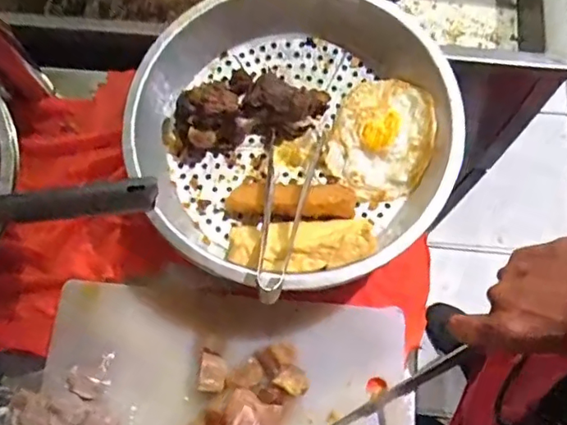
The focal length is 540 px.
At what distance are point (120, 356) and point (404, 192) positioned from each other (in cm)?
27.1

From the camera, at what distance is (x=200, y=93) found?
429mm

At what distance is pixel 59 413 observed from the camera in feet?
1.381

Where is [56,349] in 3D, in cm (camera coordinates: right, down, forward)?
(-18.2, 11.0, 43.3)

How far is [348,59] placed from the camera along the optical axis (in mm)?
495

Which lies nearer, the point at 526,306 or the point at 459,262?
the point at 526,306

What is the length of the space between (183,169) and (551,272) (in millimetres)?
300

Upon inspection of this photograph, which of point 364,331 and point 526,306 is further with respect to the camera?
point 364,331

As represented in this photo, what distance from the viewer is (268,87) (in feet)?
1.500

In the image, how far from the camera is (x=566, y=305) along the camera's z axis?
35.4cm

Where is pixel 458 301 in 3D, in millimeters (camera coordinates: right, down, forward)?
(426, 217, 1319)

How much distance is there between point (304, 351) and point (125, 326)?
151mm

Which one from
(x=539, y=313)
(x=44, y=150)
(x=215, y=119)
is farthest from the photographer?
(x=44, y=150)

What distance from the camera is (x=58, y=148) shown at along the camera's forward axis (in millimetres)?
512

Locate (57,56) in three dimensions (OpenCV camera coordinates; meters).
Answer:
(-0.225, -0.156, 0.540)

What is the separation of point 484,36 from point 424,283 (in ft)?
1.007

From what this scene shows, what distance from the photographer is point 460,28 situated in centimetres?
61.6

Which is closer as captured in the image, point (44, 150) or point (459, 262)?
point (44, 150)

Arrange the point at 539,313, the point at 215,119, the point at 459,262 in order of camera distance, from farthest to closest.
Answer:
the point at 459,262 → the point at 215,119 → the point at 539,313

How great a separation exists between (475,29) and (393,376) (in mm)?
399

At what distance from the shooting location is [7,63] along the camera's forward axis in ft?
1.646

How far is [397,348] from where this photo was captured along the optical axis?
1.493 feet

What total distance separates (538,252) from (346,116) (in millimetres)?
195
